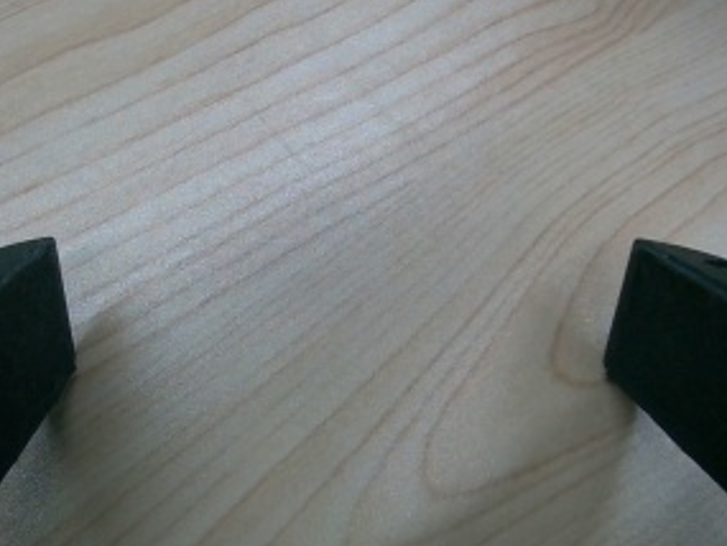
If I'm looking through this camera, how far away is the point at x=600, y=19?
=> 13.5 centimeters
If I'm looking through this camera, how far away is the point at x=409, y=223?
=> 10.9 centimeters
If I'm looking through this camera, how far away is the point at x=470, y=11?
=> 13.2 centimeters
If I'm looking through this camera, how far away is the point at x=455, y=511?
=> 9.0 centimeters
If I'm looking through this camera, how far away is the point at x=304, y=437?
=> 9.1 centimeters
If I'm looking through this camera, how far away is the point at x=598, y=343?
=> 10.4 centimeters
